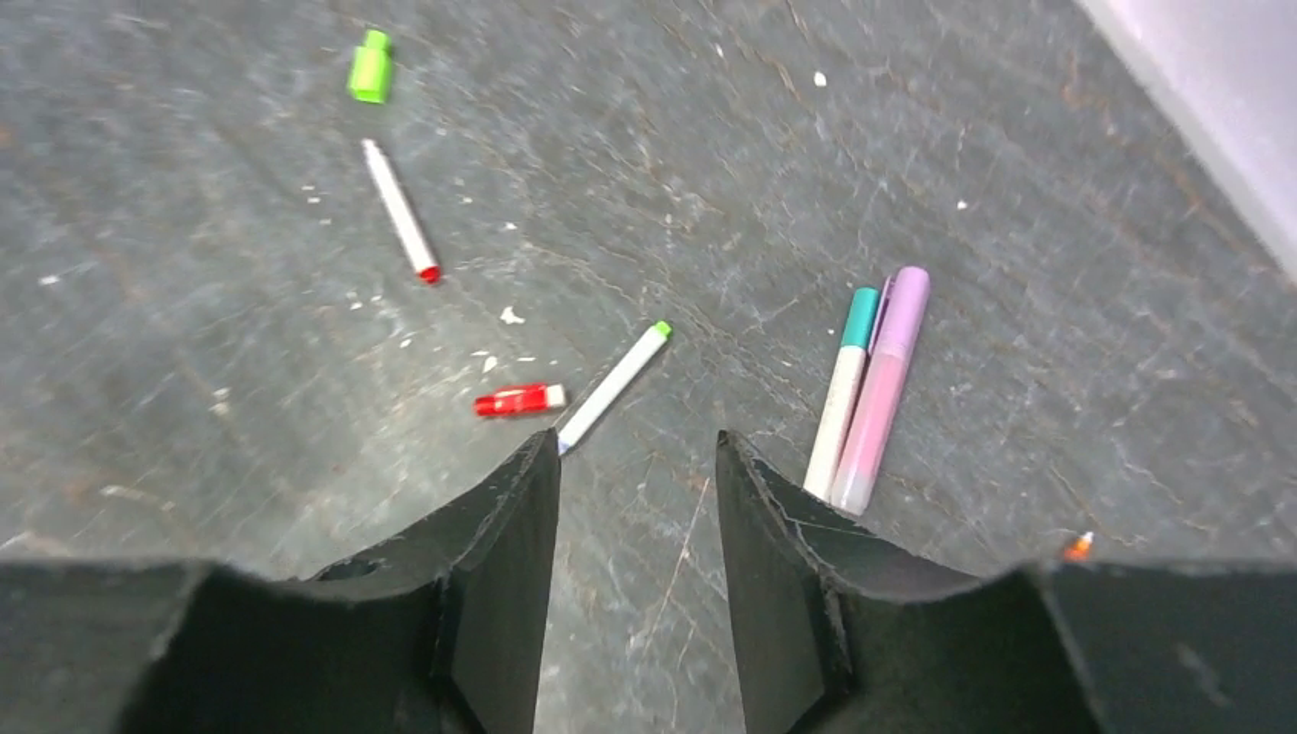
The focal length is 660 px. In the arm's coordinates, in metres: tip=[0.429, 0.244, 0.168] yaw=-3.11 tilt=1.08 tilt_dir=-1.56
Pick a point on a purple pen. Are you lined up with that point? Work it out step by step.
Purple pen: at (907, 294)
Going straight down, the gripper lands at: (628, 473)
Error right in the image: about 0.127 m
Error up in the image: about 0.081 m
Image right, in the arm's axes = (cos(yaw), sin(yaw)) = (cos(-3.11), sin(-3.11)) = (-1.000, -0.032)
Image up, in the arm's axes = (-sin(yaw), cos(yaw)) = (0.032, -1.000)
Move = error right * image right + error up * image up = 0.127 * (-1.000, -0.032) + 0.081 * (0.032, -1.000) = (-0.124, -0.085) m
Goal = tip + move = (0.429, 0.244) + (-0.124, -0.085) = (0.305, 0.159) m
Length of the move = sqrt((-0.124)^2 + (-0.085)^2) = 0.150 m
Lined up (within 0.02 m)? 0.150 >= 0.02, so no
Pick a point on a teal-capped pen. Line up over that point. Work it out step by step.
Teal-capped pen: at (849, 367)
Going straight down, the gripper lands at: (628, 473)
Error right in the image: about 0.102 m
Error up in the image: about 0.049 m
Image right, in the arm's axes = (cos(yaw), sin(yaw)) = (cos(-3.11), sin(-3.11)) = (-1.000, -0.032)
Image up, in the arm's axes = (-sin(yaw), cos(yaw)) = (0.032, -1.000)
Move = error right * image right + error up * image up = 0.102 * (-1.000, -0.032) + 0.049 * (0.032, -1.000) = (-0.100, -0.052) m
Goal = tip + move = (0.429, 0.244) + (-0.100, -0.052) = (0.329, 0.192) m
Length of the move = sqrt((-0.100)^2 + (-0.052)^2) = 0.113 m
Lined up before moving (within 0.02 m)? 0.113 >= 0.02, so no
